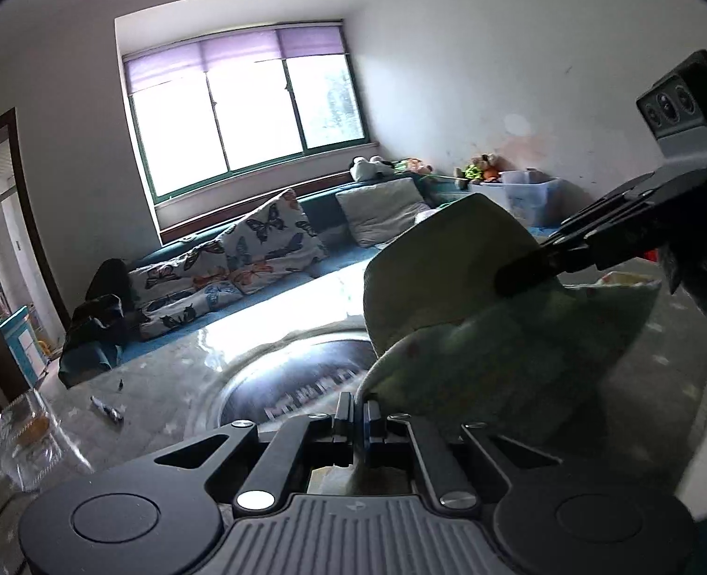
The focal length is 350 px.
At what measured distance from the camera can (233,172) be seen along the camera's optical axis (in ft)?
8.89

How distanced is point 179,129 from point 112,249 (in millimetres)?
1243

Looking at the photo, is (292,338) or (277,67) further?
(277,67)

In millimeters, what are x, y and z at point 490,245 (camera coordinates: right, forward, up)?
(84, 203, 27)

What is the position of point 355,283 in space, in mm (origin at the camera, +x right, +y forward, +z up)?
(3, 661, 8)

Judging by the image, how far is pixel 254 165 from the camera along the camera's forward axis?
2.79 m

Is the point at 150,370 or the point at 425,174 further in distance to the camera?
the point at 425,174

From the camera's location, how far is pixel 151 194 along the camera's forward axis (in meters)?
2.42

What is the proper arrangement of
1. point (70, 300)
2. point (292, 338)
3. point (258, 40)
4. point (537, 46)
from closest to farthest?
1. point (292, 338)
2. point (537, 46)
3. point (70, 300)
4. point (258, 40)

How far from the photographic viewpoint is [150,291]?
1.70 m

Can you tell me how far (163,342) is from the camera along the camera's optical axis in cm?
145.1

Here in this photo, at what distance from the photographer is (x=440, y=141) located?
246.2cm

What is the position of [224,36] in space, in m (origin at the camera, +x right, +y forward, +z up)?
(-1.091, 2.262, 2.174)

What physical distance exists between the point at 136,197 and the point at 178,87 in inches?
48.36

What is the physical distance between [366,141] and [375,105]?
38.1 cm

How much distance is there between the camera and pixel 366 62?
8.987 feet

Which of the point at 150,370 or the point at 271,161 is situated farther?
the point at 271,161

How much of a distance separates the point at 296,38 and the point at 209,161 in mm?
1392

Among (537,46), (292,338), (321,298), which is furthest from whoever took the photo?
(537,46)

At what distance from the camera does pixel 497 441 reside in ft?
0.27

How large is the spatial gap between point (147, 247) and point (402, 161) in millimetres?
2020

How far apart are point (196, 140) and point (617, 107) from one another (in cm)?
292.2

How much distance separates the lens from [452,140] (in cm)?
235.1
